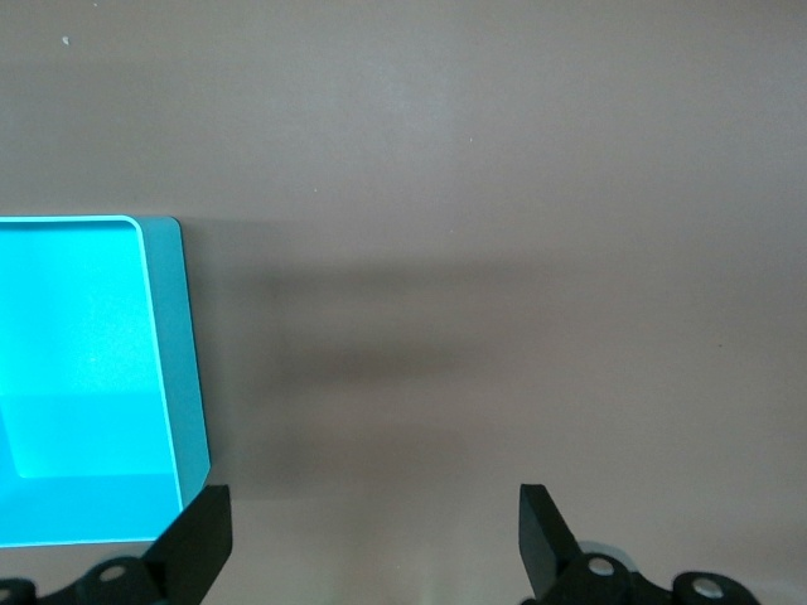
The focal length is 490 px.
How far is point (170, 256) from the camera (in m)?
0.472
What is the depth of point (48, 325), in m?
0.520
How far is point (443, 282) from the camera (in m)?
0.524
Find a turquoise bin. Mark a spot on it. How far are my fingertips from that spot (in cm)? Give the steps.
Where the fingertips would meet: at (376, 492), depth ≈ 16.4 cm
Turquoise bin: at (77, 378), depth ≈ 53.8 cm
Forward = object depth − fingertip depth = 53.8 − 16.4 = 37.4 cm
Right of the fingertips ≈ -35.6 cm
Down from the fingertips ≈ 1.6 cm
Distance = √(forward² + right² + down²) = √(37.4² + (-35.6)² + 1.6²) = 51.7 cm
